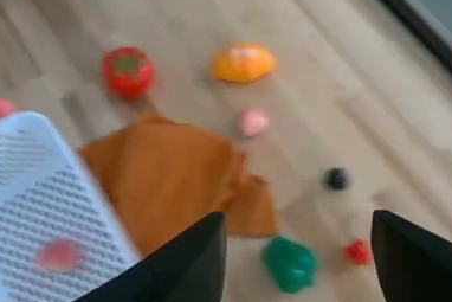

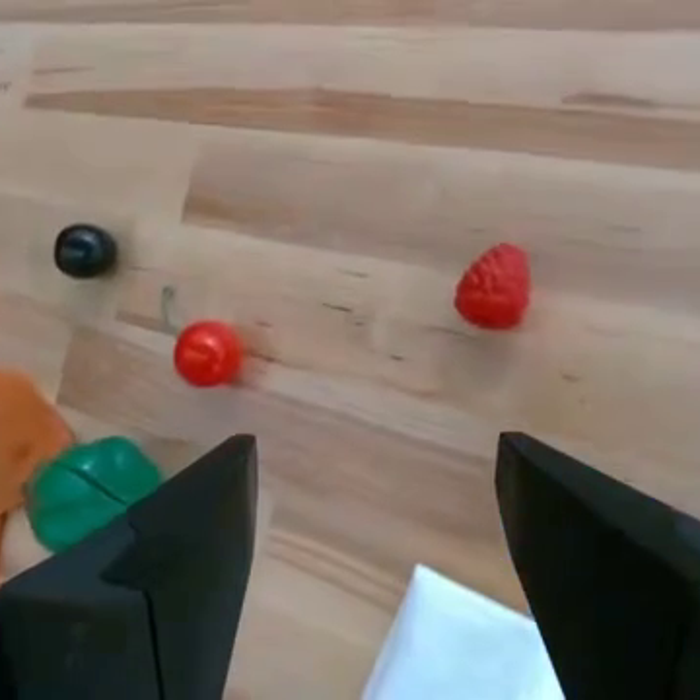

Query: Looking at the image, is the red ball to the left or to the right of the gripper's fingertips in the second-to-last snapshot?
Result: right
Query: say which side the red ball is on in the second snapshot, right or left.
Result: left
